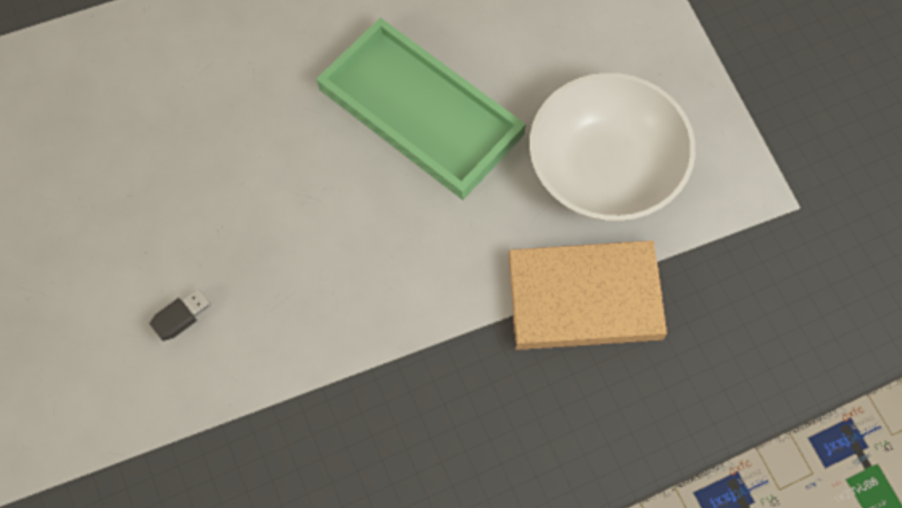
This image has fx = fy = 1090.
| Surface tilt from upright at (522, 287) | 89 deg |
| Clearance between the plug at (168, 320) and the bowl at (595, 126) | 0.21 metres |
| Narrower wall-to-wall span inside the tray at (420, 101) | 0.05 metres |
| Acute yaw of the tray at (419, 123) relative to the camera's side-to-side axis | 41 deg |
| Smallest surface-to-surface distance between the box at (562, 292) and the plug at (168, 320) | 0.18 metres |
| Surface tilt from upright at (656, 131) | 45 deg |
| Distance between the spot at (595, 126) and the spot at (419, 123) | 0.11 metres |
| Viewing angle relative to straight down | 23 deg |
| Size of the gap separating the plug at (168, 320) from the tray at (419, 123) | 0.15 metres |
